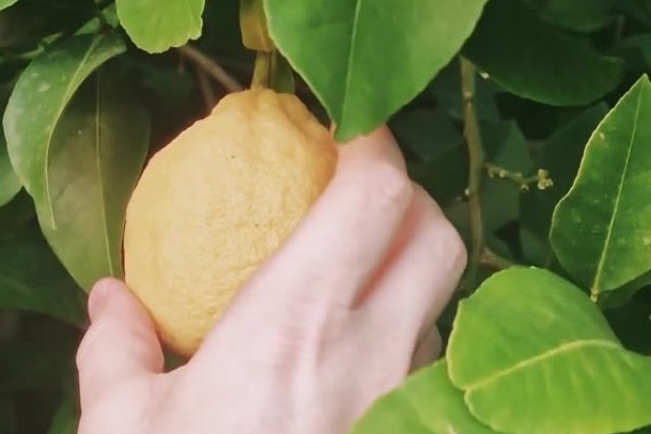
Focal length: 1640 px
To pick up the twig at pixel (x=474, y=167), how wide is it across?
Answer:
~0.5 cm
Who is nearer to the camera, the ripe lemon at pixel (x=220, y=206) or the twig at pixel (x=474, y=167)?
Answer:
the ripe lemon
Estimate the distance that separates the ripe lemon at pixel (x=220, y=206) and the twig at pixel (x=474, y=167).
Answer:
~13.5 cm
